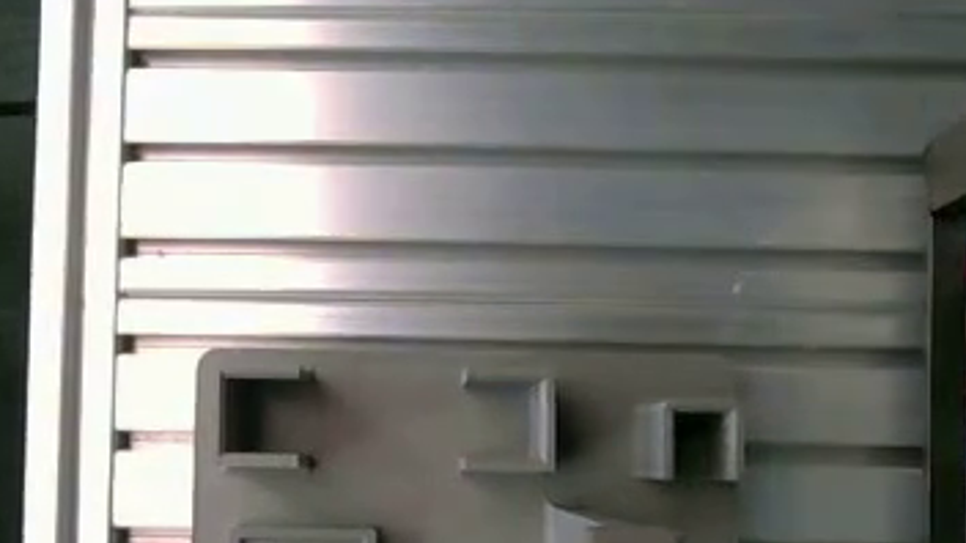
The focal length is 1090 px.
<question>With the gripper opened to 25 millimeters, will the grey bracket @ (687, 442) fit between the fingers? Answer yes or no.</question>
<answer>no</answer>
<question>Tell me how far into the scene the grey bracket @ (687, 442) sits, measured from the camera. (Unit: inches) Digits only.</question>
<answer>16.5</answer>
